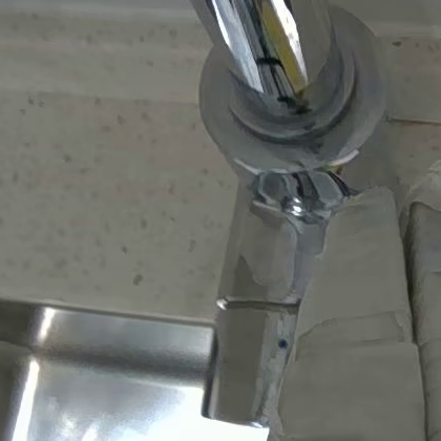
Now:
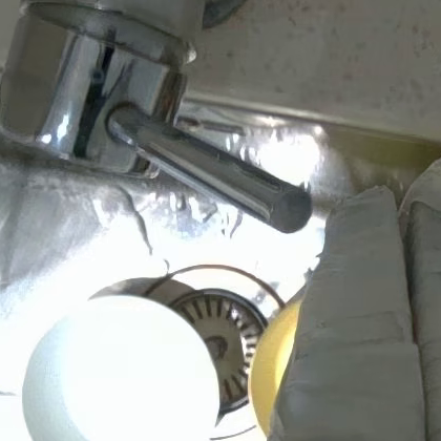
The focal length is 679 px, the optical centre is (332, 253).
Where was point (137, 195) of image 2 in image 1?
hidden
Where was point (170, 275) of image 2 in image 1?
out of view
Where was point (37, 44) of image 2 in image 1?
[239, 339]
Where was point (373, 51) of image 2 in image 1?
out of view
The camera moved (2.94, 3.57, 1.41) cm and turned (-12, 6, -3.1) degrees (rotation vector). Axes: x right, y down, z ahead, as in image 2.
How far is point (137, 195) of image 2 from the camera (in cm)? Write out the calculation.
In image 1: hidden, so can't triangulate
Depth ≈ 45.0 cm
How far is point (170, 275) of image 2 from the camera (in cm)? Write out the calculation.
In image 1: out of view, so can't triangulate
Depth ≈ 45.2 cm
